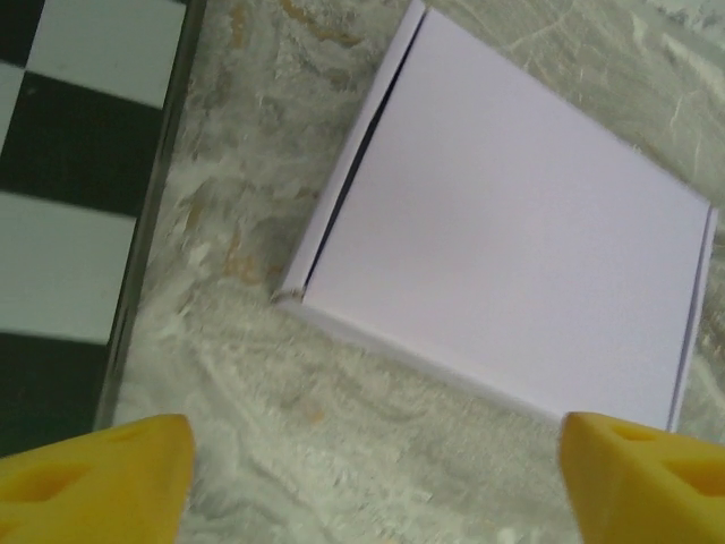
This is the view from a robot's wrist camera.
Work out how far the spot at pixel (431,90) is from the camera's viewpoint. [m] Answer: Estimated at 0.19 m.
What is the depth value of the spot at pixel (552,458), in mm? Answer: Somewhere near 238 mm.
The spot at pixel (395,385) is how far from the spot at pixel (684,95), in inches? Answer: Just about 12 in.
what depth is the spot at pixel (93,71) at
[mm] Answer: Maybe 144 mm.
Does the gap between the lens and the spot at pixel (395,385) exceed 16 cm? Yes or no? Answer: Yes.
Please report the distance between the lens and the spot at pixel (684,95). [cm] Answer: Looks like 31 cm.
